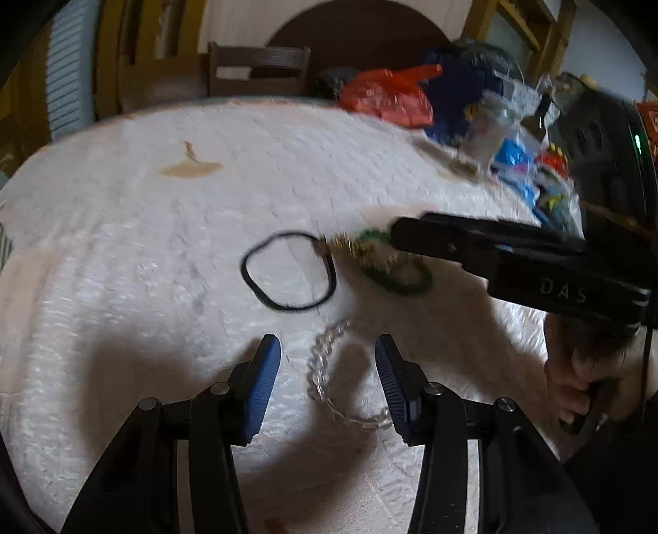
Prompt: What's the camera depth reading for the point at (456, 159)?
[A] 0.394m
[B] 0.225m
[C] 0.687m
Response: A

Prompt: how much farther is the point at (251, 243) compared to the point at (375, 435)
[A] 0.108m
[B] 0.065m
Response: B

Prompt: Is the point at (238, 422) at a shallower depth than the point at (360, 234)?
[A] Yes
[B] No
Response: A

Prompt: does the camera sit more than 0.097m from the point at (478, 308)
[A] No
[B] Yes
Response: B

Prompt: The point at (248, 406) is how far from the camera?
[A] 0.045m
[B] 0.070m
[C] 0.108m
Response: B

